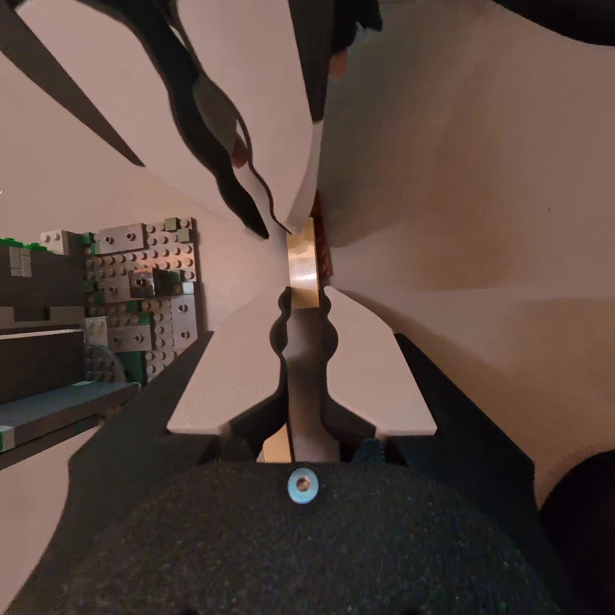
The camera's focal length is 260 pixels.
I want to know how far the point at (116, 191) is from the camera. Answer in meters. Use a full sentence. The point at (116, 191) sits 0.173 m from the camera.
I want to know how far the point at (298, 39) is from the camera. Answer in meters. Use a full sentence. The point at (298, 39) sits 0.063 m from the camera.
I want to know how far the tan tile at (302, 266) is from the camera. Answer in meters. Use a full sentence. The tan tile at (302, 266) sits 0.140 m from the camera.
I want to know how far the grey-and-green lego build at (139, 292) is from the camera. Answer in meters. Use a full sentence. The grey-and-green lego build at (139, 292) sits 0.148 m from the camera.
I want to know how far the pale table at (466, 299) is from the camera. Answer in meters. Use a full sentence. The pale table at (466, 299) sits 0.134 m from the camera.
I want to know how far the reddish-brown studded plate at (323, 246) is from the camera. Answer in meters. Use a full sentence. The reddish-brown studded plate at (323, 246) sits 0.145 m from the camera.
